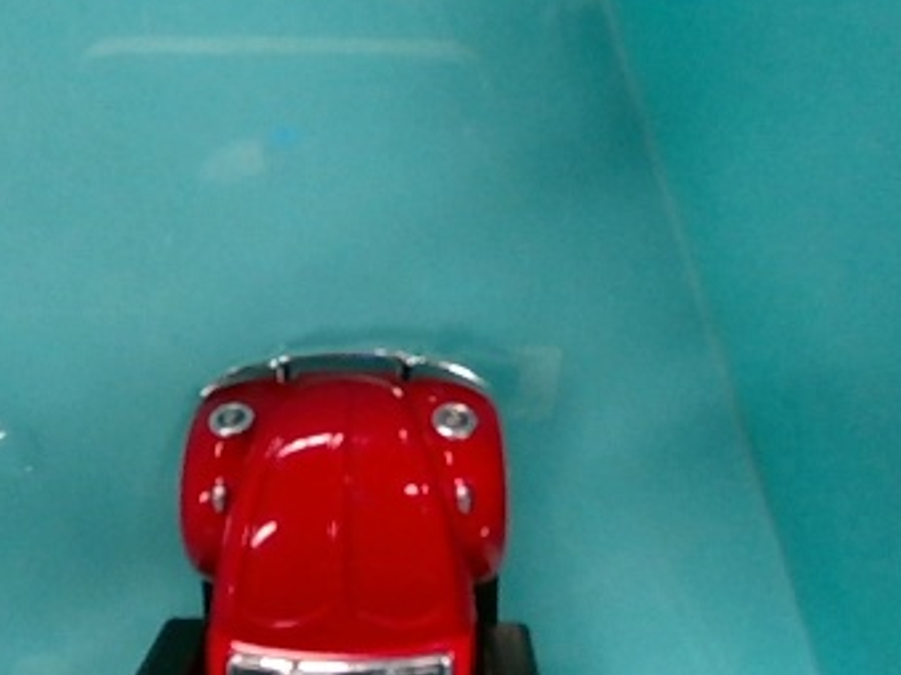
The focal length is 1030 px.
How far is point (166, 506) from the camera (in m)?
0.160
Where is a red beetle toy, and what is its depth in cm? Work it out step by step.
Location: (344, 477)
Endpoints: (208, 647), (477, 647)
Apparent span = 477 - 208 = 269 px
Real span ≈ 3.4 cm
Depth = focal length × real span / apparent span = 1030 × 3.4 / 269 = 13.0 cm
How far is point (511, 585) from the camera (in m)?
0.168
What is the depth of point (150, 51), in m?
0.147
